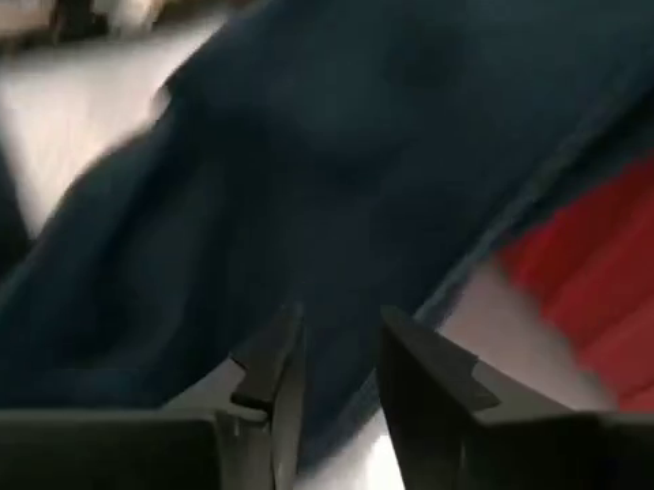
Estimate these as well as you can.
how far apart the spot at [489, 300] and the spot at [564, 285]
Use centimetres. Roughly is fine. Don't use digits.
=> Six centimetres.
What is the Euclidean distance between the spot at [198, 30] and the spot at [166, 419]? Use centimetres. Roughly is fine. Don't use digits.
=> Fifty-nine centimetres.
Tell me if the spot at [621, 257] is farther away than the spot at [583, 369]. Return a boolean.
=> False
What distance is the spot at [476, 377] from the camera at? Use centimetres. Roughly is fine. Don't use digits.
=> Seven centimetres.
